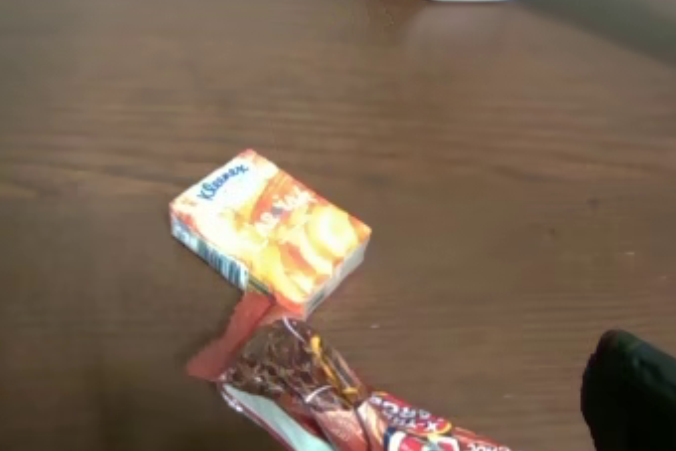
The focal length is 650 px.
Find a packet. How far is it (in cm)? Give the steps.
Location: (279, 239)
Edge pixels: (233, 283), (299, 182)
Apparent span = sqrt((299 - 233)^2 + (283 - 182)^2) = 121 px
True span: about 5.5 cm
Distance from the camera = focal length * true span / apparent span = 650 * 5.5 / 121 = 29.5 cm
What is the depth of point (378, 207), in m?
0.332
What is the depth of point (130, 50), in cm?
41.6
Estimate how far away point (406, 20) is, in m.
0.479
